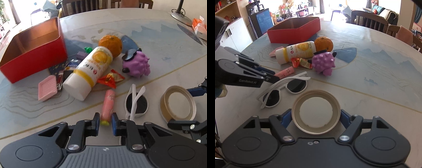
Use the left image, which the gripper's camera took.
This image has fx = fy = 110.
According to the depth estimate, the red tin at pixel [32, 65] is 8in from the camera.
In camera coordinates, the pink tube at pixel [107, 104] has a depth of 7in.
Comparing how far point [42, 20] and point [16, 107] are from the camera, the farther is point [42, 20].
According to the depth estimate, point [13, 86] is 8in from the camera.
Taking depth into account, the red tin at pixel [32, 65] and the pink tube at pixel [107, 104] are 8in apart.
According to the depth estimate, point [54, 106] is 7in from the camera.
